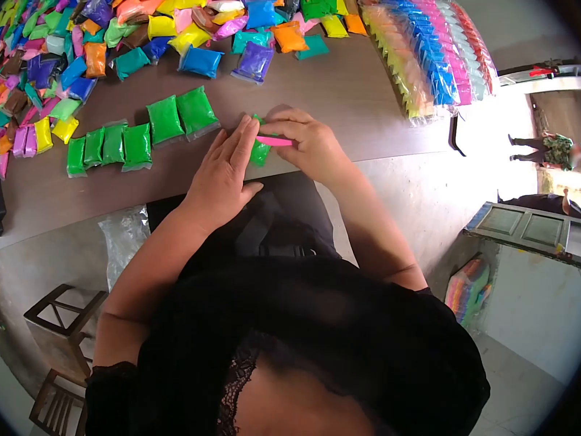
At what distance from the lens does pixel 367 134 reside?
37.5 cm

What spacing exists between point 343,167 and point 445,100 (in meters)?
0.253

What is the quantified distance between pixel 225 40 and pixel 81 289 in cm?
128.2

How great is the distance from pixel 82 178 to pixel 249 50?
0.354 meters

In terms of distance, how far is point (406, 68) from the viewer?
0.317 m

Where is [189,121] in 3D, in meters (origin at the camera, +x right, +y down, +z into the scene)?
(-0.151, -0.146, 0.292)

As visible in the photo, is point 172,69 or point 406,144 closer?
point 172,69

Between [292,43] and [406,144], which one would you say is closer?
[292,43]

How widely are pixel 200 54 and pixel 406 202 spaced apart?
4.187ft

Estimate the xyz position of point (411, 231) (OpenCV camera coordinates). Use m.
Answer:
(0.778, 0.088, 1.279)

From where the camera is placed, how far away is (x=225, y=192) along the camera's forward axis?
271mm

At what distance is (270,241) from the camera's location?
0.327m

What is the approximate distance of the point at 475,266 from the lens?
1303mm

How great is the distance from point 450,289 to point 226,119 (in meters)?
1.960

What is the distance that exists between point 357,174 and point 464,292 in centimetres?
177.4

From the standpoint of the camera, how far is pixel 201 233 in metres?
0.270

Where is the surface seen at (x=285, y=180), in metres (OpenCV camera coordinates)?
(-0.010, -0.076, 0.453)

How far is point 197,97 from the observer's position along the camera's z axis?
11.16 inches

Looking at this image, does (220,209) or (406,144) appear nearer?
(220,209)

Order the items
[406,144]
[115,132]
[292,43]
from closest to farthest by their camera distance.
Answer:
[115,132] < [292,43] < [406,144]

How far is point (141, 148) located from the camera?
27.1 cm

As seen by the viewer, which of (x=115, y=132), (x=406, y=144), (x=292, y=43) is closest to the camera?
(x=115, y=132)

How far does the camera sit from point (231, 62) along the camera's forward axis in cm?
29.6
